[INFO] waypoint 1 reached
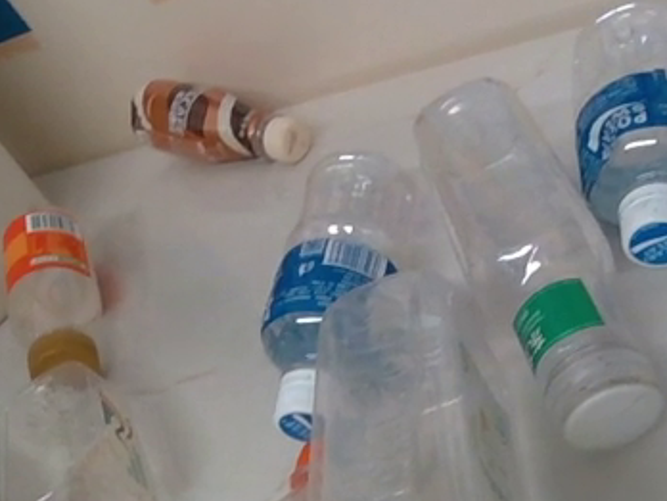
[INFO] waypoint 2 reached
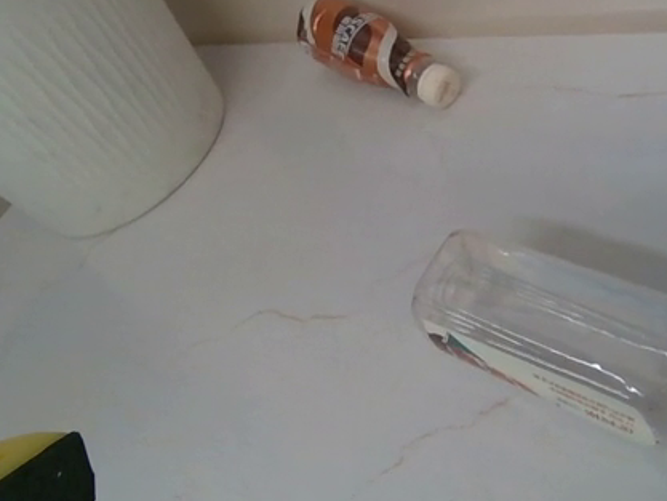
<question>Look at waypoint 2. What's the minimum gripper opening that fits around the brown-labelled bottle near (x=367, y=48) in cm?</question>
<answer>5.3</answer>
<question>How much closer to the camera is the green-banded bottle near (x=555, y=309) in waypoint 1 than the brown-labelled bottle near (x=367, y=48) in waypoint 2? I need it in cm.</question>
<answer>21.6</answer>
